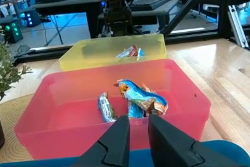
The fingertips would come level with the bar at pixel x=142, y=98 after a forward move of 0.19 metres.
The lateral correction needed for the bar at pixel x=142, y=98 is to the right.
